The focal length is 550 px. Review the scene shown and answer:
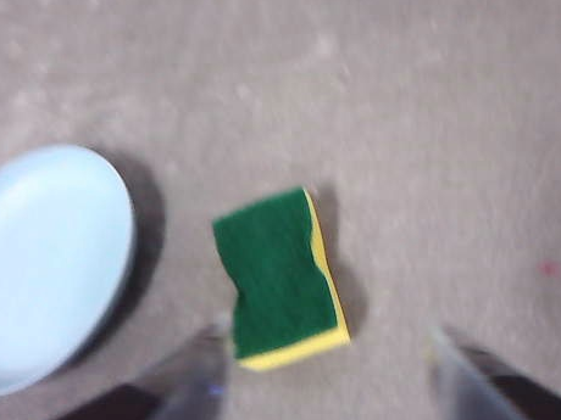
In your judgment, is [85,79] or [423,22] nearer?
[423,22]

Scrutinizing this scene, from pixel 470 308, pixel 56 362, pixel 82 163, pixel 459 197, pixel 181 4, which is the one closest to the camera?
pixel 470 308

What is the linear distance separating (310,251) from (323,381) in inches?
3.10

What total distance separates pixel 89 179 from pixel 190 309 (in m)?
0.149

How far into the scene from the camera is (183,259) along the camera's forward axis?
0.407 meters

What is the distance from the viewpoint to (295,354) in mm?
325

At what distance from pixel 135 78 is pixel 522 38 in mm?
326

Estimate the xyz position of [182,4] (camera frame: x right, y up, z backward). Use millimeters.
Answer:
(-89, 190, -526)

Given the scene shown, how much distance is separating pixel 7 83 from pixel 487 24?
1.532 ft

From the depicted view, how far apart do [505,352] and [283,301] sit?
127 millimetres

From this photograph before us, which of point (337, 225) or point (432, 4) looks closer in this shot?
point (337, 225)

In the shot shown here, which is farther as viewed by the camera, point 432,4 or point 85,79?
point 85,79

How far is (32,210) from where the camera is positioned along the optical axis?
486 mm

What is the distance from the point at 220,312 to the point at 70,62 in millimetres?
323

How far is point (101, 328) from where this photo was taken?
1.308 feet

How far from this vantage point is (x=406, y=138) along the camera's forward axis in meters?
0.368

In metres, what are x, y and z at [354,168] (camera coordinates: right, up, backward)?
(0.051, 0.029, -0.376)

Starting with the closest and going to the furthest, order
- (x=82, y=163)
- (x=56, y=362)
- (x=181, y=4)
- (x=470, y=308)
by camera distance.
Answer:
(x=470, y=308) < (x=56, y=362) < (x=82, y=163) < (x=181, y=4)

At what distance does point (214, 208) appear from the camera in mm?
414

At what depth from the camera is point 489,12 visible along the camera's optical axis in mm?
380

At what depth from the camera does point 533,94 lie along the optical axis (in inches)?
13.42

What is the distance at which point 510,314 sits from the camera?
0.295 metres

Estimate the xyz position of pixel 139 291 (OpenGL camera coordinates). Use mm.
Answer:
(-102, -60, -412)
